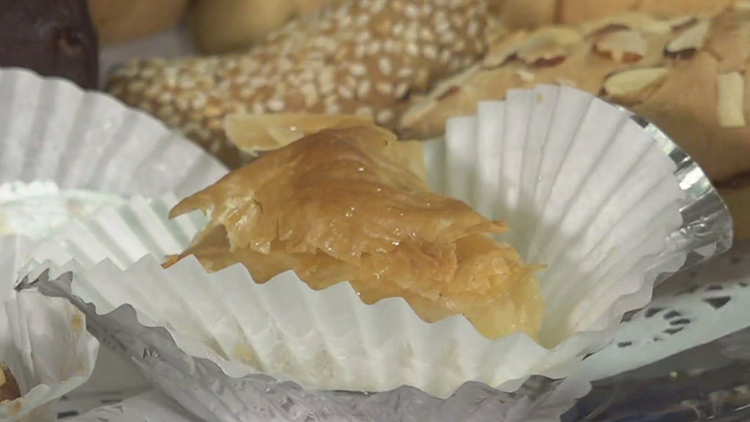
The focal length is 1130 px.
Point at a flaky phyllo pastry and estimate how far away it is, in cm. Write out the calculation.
Pixel: (366, 230)
Opposite edges: (183, 201), (537, 285)
Size in the image = √((537 - 183)² + (285 - 201)²) = 364 px
Real size ≈ 5.8 cm
Depth = focal length × real size / size in the image = 1130 × 5.8 / 364 = 18.0 cm
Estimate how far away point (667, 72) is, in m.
0.22
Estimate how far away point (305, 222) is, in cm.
18.0
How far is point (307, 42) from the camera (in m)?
0.26
